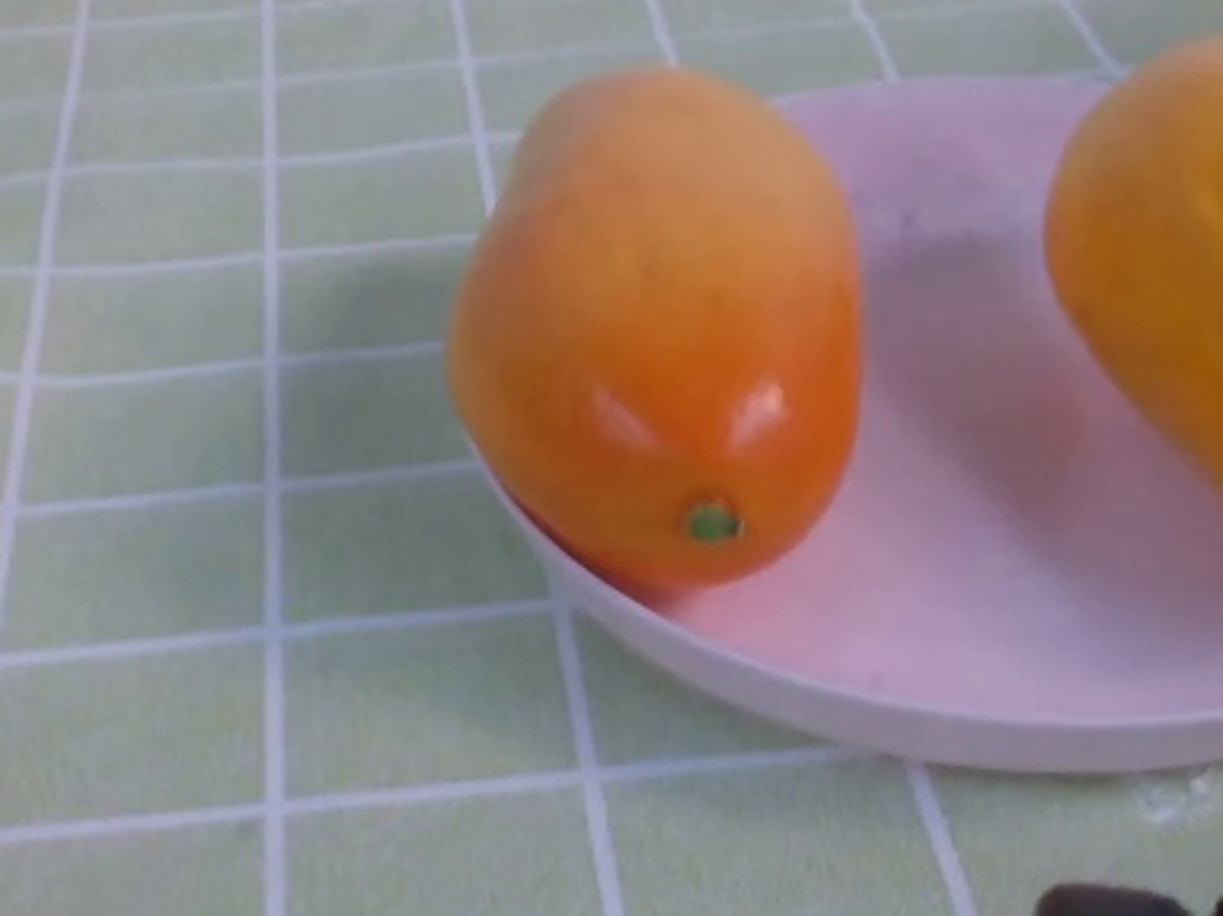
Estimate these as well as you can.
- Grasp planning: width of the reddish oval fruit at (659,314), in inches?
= 2.6
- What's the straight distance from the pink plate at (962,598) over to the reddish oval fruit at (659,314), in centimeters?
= 7.3
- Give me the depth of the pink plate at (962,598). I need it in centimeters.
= 31.2
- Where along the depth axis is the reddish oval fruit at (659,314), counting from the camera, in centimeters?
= 28.2
